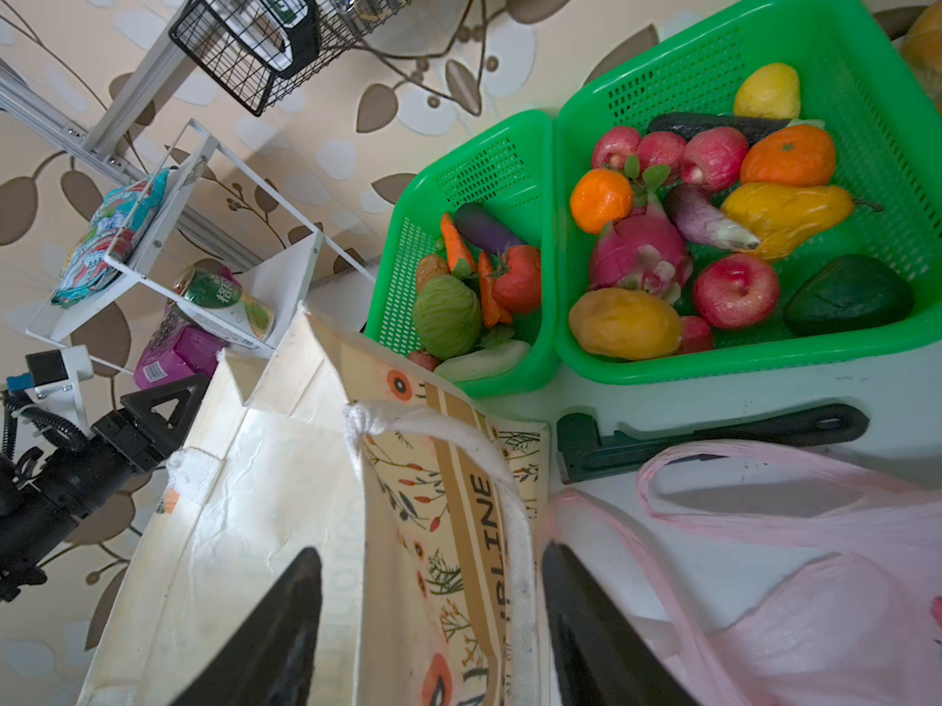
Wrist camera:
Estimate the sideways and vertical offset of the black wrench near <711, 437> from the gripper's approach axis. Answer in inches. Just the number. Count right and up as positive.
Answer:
(9.2, -5.0)
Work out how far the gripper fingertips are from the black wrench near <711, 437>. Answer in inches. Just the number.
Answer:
13.0
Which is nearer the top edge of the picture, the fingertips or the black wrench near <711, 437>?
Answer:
the black wrench near <711, 437>
